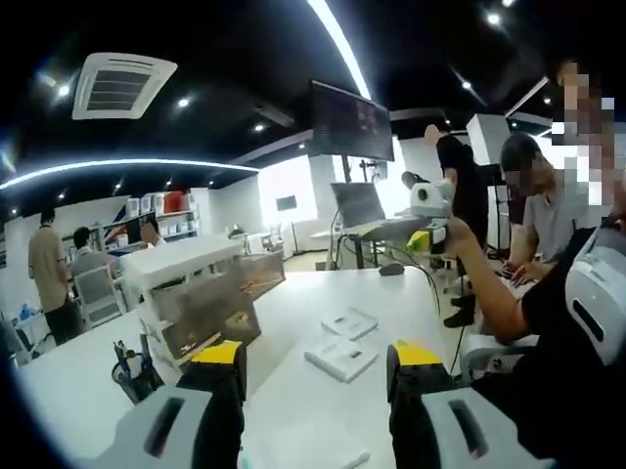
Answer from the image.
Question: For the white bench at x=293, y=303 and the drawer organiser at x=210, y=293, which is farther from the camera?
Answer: It's the white bench.

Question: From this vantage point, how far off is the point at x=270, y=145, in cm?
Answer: It's roughly 416.1 centimeters from the lens.

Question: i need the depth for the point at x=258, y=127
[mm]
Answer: Around 3323 millimeters.

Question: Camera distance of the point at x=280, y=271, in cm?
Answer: Maybe 37.2 centimeters.

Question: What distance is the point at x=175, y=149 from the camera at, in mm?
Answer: About 2975 millimeters.

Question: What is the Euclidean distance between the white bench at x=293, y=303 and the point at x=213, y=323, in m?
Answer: My estimate is 0.315 meters.

